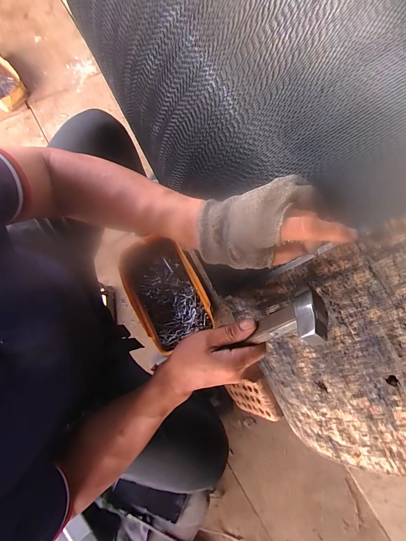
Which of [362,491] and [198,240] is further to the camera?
[362,491]

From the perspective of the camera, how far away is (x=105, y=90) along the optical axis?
3.300ft

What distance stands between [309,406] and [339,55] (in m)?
0.440

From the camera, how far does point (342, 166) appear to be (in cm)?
31.8

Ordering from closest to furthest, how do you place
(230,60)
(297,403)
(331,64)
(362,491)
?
1. (331,64)
2. (230,60)
3. (297,403)
4. (362,491)

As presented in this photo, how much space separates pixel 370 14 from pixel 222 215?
25.3cm

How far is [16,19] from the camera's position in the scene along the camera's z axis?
39.75 inches

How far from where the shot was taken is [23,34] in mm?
1004

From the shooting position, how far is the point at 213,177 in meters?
0.417

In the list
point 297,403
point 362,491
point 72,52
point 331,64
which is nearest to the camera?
point 331,64

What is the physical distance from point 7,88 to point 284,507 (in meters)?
1.576

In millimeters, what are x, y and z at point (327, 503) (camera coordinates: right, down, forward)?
(362, 677, 855)

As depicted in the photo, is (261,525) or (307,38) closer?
(307,38)

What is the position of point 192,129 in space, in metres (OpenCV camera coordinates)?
(-0.015, -0.199, 0.416)

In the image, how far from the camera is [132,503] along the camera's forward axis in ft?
2.104

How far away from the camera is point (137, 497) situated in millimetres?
644

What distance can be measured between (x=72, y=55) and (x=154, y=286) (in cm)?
95.7

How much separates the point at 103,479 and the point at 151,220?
0.335 meters

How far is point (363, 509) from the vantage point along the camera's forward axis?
83.9 cm

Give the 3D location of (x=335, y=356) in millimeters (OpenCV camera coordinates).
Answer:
(164, 107, 366)

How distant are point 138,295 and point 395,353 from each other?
40.2 cm

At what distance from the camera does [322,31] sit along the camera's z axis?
31.1 cm

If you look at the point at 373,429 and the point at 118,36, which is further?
the point at 118,36
